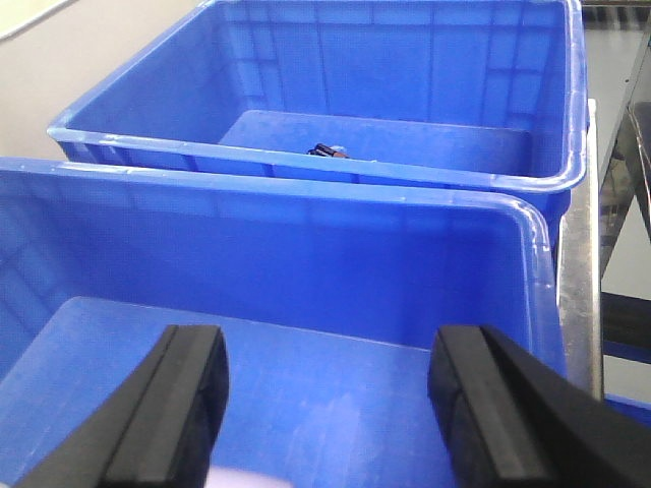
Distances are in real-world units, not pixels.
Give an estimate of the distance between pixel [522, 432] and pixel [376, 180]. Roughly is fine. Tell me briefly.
About 0.27 metres apart.
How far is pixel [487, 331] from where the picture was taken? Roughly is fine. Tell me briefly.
About 0.11 metres.
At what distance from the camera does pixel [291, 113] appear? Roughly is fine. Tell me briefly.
That's 0.70 metres.
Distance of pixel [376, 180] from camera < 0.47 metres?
Yes
